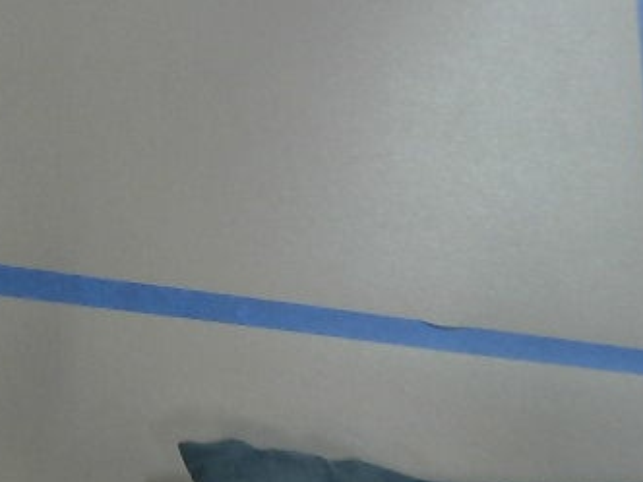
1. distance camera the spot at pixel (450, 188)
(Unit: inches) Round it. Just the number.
13
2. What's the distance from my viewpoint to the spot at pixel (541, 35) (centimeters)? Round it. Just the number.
37
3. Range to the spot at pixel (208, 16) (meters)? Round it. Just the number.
0.34
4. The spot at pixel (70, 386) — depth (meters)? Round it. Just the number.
0.28
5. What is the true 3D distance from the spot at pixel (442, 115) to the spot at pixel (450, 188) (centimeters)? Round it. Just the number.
3
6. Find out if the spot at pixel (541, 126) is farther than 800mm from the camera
No
